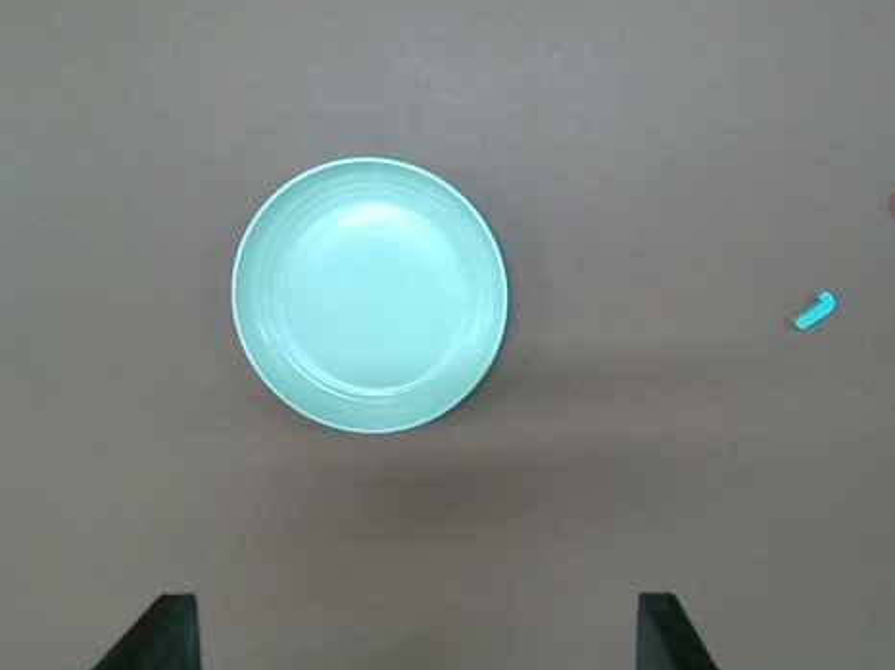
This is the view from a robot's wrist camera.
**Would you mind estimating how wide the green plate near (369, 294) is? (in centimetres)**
19.7

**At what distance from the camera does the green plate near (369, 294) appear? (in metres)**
0.547

